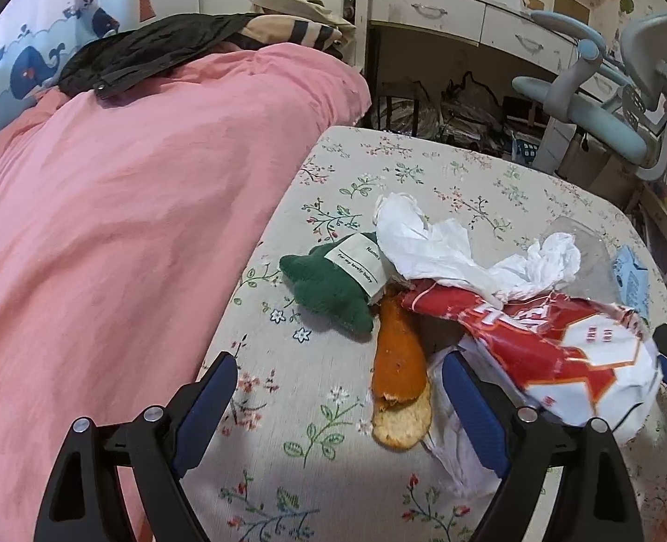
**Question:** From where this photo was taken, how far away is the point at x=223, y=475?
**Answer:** 98 mm.

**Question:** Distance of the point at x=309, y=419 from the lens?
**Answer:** Close to 121 mm.

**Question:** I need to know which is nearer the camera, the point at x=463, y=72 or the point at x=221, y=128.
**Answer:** That would be the point at x=221, y=128.

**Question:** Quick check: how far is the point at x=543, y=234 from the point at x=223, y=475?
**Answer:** approx 307 mm

